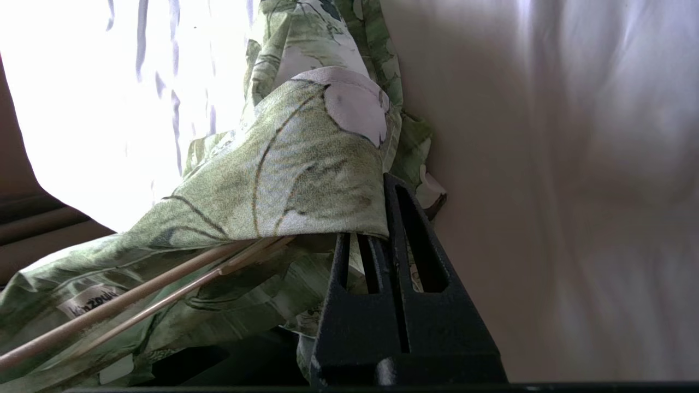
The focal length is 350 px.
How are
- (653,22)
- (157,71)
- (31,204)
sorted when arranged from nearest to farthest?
(653,22)
(157,71)
(31,204)

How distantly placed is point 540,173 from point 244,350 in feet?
1.381

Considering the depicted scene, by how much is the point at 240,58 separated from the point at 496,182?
0.947 ft

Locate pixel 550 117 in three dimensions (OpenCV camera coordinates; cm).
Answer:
(13.7, -5.5, 23.8)

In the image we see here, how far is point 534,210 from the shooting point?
10.73 inches

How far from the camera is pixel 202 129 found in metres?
0.429

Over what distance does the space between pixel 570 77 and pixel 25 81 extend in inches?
31.09

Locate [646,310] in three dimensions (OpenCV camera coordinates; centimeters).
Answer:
(22.3, 8.5, 25.9)

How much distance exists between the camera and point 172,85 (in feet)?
1.430

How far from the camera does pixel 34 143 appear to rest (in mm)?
629

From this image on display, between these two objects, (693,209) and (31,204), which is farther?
(31,204)

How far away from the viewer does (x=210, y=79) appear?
15.85 inches

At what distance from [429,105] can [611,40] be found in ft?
0.394

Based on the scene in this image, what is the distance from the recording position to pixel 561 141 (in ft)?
0.788

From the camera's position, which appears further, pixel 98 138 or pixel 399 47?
pixel 98 138

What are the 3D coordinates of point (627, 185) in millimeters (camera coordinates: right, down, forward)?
(187, -8, 232)

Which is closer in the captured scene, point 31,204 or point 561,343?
point 561,343

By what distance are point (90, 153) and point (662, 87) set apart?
700mm

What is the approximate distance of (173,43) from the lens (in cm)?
42.0

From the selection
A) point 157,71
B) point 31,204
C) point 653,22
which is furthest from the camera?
point 31,204

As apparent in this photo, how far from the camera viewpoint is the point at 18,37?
56.2 cm

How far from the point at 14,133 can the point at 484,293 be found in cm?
178.0

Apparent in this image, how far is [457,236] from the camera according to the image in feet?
1.034
